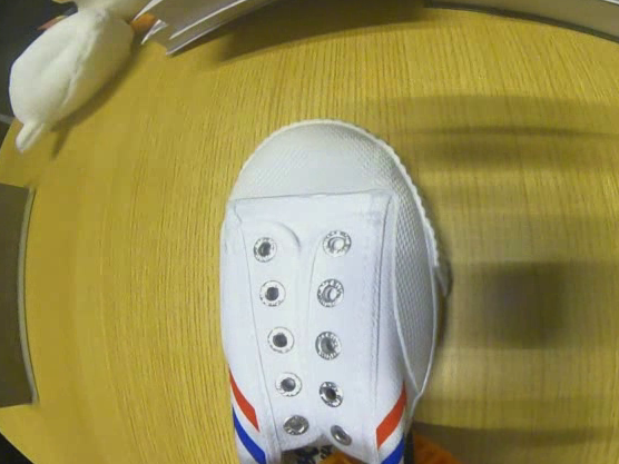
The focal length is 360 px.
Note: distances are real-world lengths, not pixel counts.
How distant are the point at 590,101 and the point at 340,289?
162 mm

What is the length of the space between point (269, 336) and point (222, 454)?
0.133 metres

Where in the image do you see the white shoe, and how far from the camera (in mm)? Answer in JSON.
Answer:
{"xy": [330, 295], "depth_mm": 113}

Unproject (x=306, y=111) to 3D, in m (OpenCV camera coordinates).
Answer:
(-0.005, -0.080, 0.201)

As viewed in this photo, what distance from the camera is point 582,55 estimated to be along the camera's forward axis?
0.138 metres

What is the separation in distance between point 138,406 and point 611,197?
32.4 centimetres

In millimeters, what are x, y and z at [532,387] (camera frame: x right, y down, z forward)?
(92, 73, 118)

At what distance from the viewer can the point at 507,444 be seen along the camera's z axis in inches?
4.55

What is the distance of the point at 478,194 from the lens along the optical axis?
14.9 centimetres

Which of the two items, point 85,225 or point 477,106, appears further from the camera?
point 85,225

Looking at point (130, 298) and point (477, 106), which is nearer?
point (477, 106)

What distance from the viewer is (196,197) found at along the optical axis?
0.731ft

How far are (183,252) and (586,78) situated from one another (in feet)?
0.837

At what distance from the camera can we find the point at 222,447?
7.11 inches

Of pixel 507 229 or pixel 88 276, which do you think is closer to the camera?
pixel 507 229

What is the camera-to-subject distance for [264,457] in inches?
4.37

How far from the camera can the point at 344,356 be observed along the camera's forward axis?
0.108m

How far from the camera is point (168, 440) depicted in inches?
7.93
